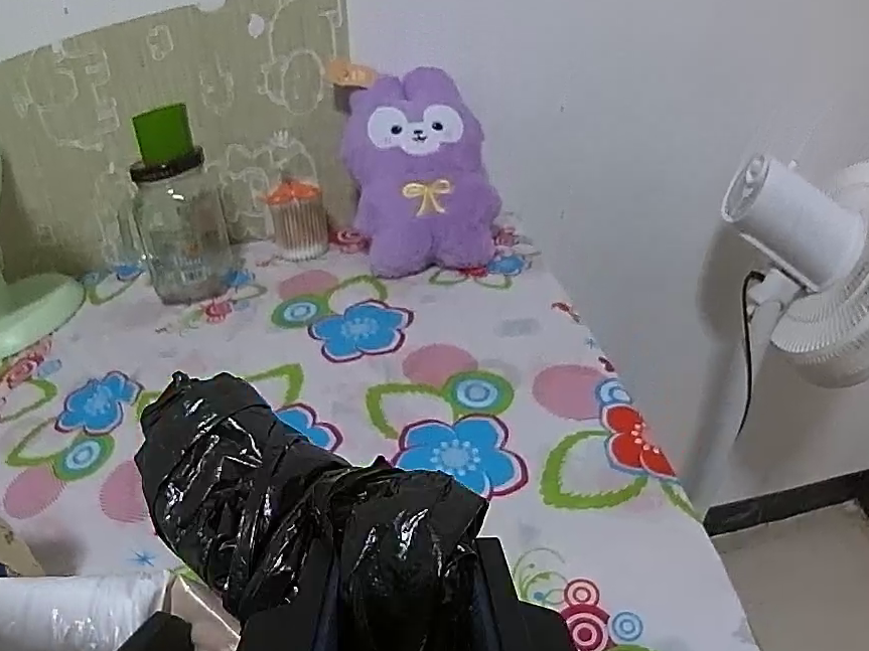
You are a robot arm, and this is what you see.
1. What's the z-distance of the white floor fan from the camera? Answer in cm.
53.0 centimetres
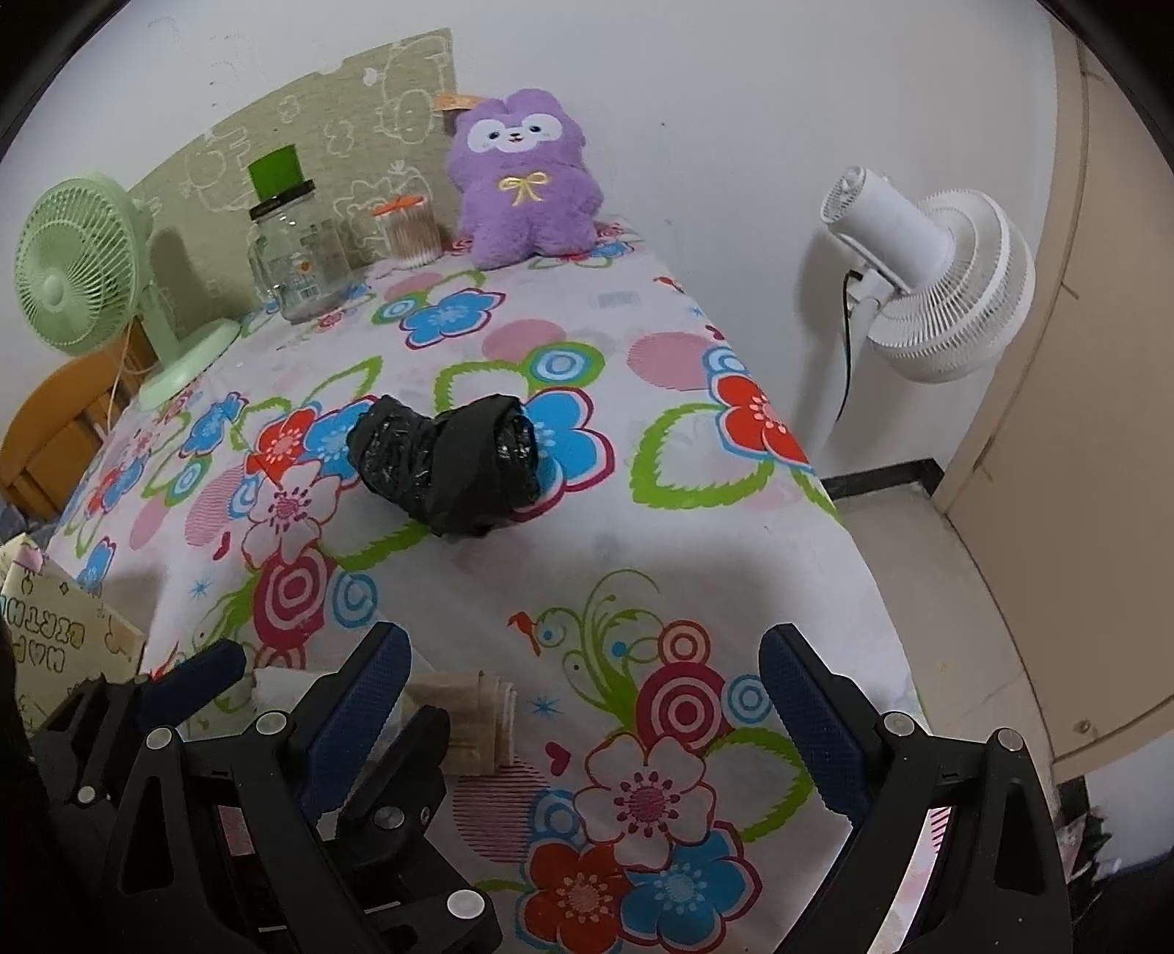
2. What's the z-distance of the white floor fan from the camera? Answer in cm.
34.8 centimetres
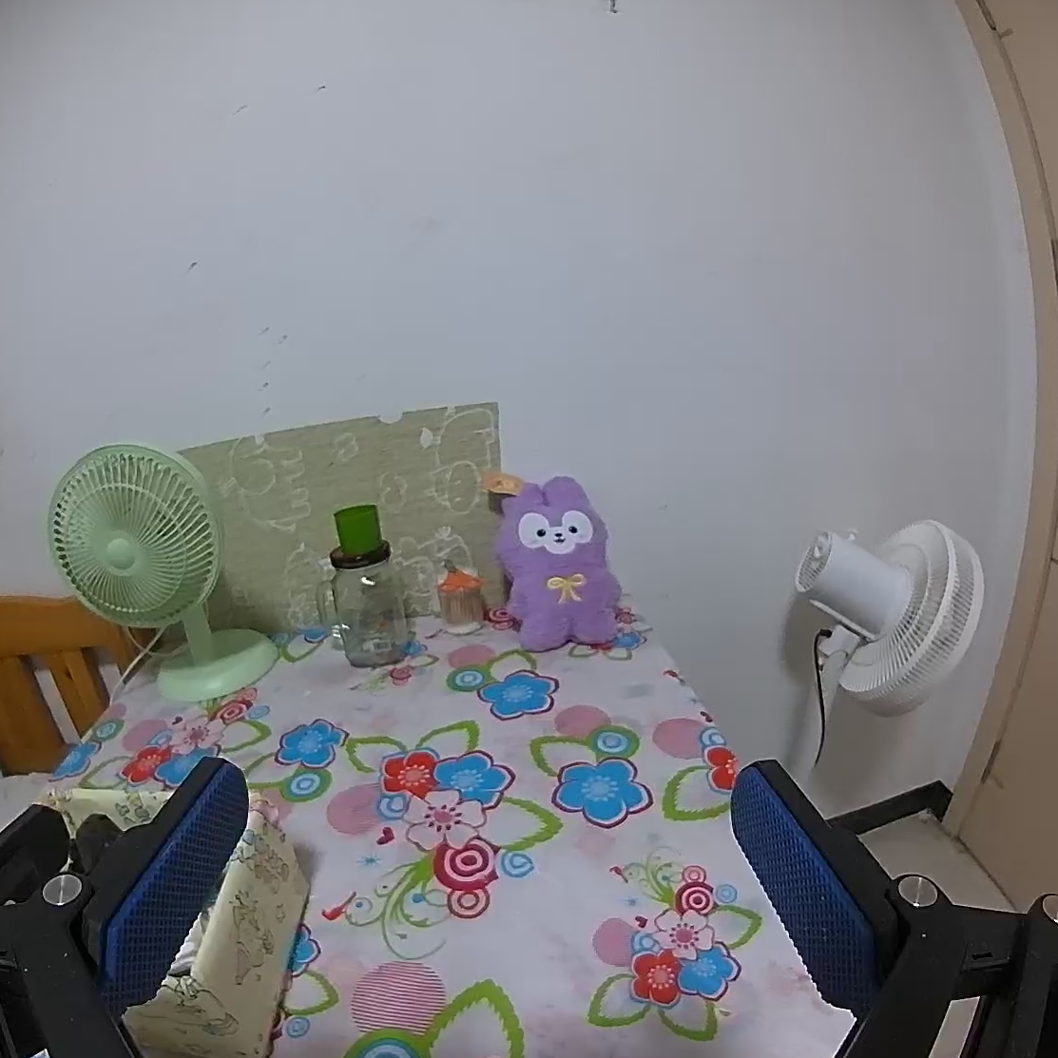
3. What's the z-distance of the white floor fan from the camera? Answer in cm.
64.7 centimetres
